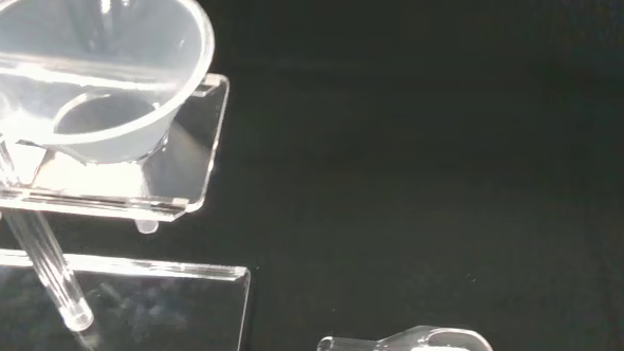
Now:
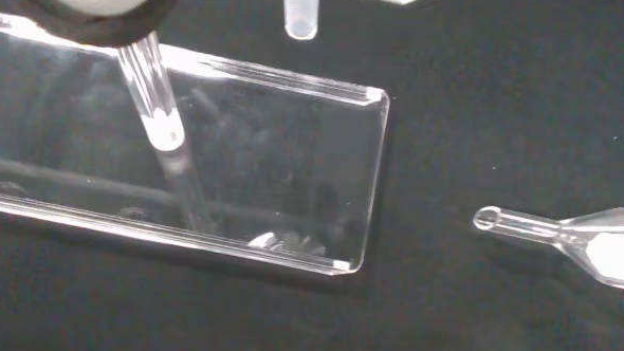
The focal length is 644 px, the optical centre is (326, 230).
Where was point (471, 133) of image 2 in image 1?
[312, 288]
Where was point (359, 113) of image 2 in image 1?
[228, 286]
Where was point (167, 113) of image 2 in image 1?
[76, 302]
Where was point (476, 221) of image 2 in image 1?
[318, 349]
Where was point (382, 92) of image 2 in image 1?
[245, 269]
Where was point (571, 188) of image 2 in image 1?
[390, 319]
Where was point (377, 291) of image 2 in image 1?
out of view
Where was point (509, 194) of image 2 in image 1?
[343, 328]
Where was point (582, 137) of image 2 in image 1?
[394, 282]
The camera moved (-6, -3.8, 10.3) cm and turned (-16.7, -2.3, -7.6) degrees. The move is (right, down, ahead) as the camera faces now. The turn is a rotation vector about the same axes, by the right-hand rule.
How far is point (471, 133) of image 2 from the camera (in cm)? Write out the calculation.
Match in image 1: (312, 288)
Lens distortion: small
Corrected for the turn = (312, 288) rotated by (16.7, 2.3, 7.6) degrees = (343, 98)
Shift in x = 343 - 471 = -128 px
Pixels from centre = 343 - 326 = 17 px
Depth = (focal length * move right - pixels from centre * move ahead) / shift = (644 * (-6) - 17 * 10.3) / (-128) = (-3864 - 175.1) / (-128) = -4039.1 / (-128) = 31.6 cm
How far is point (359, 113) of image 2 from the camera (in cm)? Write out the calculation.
Match in image 1: (228, 286)
Lens distortion: small
Corrected for the turn = (228, 286) rotated by (16.7, 2.3, 7.6) degrees = (259, 85)
Shift in x = 259 - 359 = -100 px
Pixels from centre = 259 - 326 = -67 px
Depth = (focal length * move right - pixels from centre * move ahead) / shift = (644 * (-6) - (-67) * 10.3) / (-100) = (-3864 - (-690.1)) / (-100) = -3173.9 / (-100) = 31.7 cm
